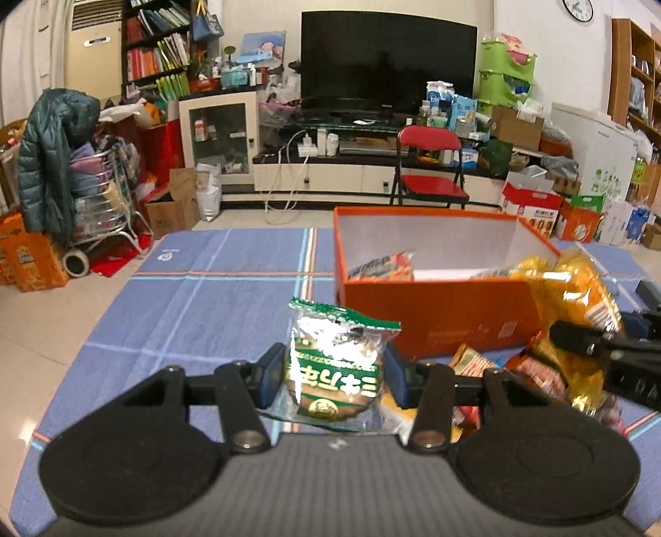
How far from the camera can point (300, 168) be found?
1.492 m

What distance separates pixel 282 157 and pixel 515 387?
1599 mm

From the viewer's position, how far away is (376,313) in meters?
0.275

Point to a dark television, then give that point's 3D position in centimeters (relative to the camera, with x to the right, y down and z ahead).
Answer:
(388,61), at (26.7, -120.1, 142.5)

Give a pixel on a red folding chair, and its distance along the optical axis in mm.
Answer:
(431, 184), 1283 mm

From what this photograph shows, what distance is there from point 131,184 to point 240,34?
4.350 ft

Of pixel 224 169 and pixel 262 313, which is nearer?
pixel 262 313

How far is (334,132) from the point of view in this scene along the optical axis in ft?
5.063

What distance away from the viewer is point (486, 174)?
1.450 metres

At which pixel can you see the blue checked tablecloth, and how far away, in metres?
[198, 298], 0.394 metres

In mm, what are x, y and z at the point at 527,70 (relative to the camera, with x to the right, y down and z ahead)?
(1184, -1289, 1358)

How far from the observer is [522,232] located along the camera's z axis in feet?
1.327

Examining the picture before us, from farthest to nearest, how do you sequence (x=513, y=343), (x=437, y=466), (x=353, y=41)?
(x=353, y=41) > (x=513, y=343) > (x=437, y=466)

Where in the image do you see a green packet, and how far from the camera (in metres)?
(336, 361), 0.119 metres

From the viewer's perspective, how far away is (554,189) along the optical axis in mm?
1427

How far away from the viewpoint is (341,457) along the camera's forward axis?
0.055m

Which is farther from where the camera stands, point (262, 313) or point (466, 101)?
point (466, 101)

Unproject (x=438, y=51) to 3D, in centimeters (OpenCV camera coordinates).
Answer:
(55.1, -126.7, 134.5)

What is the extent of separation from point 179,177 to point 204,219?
0.279 m

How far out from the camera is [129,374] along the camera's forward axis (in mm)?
273

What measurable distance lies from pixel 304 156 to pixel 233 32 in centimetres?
122.2
